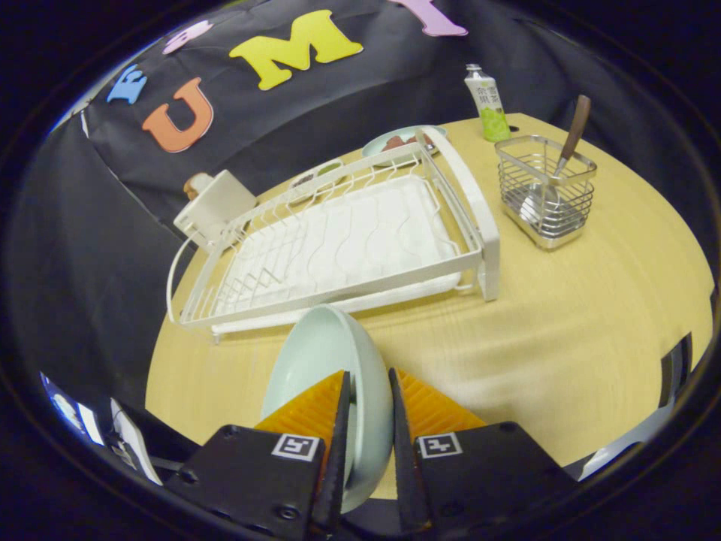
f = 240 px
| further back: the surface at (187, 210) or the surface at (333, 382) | surface at (187, 210) |
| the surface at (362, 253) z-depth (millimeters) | 308 |
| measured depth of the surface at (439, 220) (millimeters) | 295 |
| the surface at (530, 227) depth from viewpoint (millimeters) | 212 |
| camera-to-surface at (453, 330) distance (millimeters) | 203 |
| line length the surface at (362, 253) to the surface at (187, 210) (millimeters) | 444 |
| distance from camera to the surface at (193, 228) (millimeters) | 459 |
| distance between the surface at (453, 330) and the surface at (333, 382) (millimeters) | 129 |
